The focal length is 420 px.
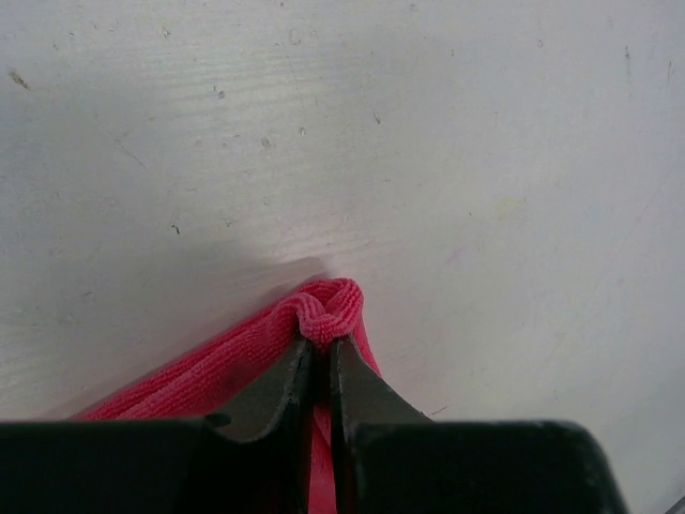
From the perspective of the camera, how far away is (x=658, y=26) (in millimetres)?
217

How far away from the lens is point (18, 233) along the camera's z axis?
0.113m

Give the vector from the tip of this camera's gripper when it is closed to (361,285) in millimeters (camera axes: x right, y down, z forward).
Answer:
(13, -14, 23)

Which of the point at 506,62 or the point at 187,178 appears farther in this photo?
the point at 506,62

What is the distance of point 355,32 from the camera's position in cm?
14.3

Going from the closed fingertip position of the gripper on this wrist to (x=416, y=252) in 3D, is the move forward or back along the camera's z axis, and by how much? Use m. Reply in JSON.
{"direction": "forward", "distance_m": 0.032}

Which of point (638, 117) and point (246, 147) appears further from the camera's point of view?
point (638, 117)

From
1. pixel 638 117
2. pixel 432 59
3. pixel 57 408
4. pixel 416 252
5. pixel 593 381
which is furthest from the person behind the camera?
pixel 593 381

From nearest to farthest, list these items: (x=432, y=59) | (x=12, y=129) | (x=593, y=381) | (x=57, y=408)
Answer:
(x=12, y=129) → (x=57, y=408) → (x=432, y=59) → (x=593, y=381)

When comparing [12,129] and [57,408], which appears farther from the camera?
[57,408]

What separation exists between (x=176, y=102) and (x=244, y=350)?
0.081 m

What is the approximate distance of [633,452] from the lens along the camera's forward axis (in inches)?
13.62

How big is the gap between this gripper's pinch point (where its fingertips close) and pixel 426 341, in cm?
6.8

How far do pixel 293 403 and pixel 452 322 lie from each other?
0.442 feet

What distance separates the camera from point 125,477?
31mm

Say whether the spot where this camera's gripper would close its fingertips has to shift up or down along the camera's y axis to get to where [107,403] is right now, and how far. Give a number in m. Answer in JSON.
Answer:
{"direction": "down", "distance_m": 0.022}

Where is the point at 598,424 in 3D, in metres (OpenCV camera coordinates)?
(0.183, 0.121, 0.303)

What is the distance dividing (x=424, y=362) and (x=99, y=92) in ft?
0.545

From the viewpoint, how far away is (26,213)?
0.113m

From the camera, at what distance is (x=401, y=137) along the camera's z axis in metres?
0.162

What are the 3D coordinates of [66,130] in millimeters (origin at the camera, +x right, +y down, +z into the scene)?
(-77, -35, 112)

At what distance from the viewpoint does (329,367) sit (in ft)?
0.336

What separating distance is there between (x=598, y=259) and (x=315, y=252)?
18.6cm

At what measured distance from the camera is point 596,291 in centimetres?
25.6

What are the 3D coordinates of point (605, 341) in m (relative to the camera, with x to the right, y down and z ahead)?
(0.171, 0.054, 0.276)

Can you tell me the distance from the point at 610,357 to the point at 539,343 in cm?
8.5

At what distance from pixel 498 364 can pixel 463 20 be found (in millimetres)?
169
